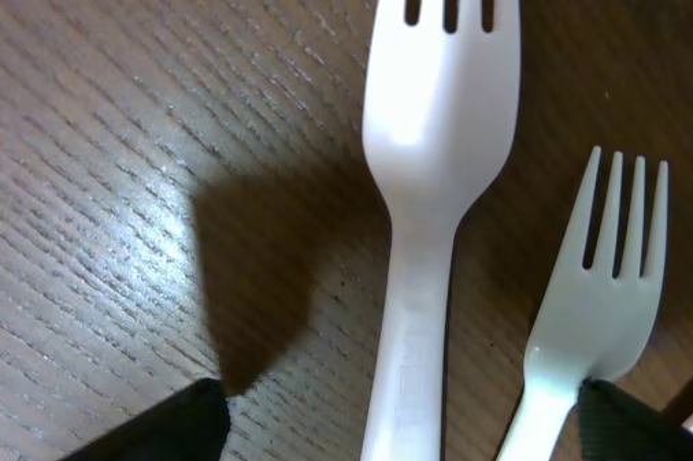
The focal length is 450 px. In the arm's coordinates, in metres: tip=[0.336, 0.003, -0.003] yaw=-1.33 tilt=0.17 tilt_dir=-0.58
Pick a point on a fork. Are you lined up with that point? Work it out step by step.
Fork: at (596, 315)
Where the gripper would land: (388, 382)
Gap right in the picture ≈ 0.048 m
Gap up in the picture ≈ 0.015 m
Picture right, in the arm's axes = (cos(yaw), sin(yaw)) = (cos(-1.33), sin(-1.33)) = (0.238, -0.971)
Picture up, in the arm's axes = (-sin(yaw), cos(yaw)) = (0.971, 0.238)
Move = gap right × picture right + gap up × picture up = 0.048 × (0.238, -0.971) + 0.015 × (0.971, 0.238) = (0.026, -0.043) m
Target = tip + move = (0.336, 0.003) + (0.026, -0.043) = (0.362, -0.040) m
Distance to move = √(0.026² + (-0.043)²) = 0.050 m
Lined up (within 0.02 m)? 0.050 ≥ 0.02, so no
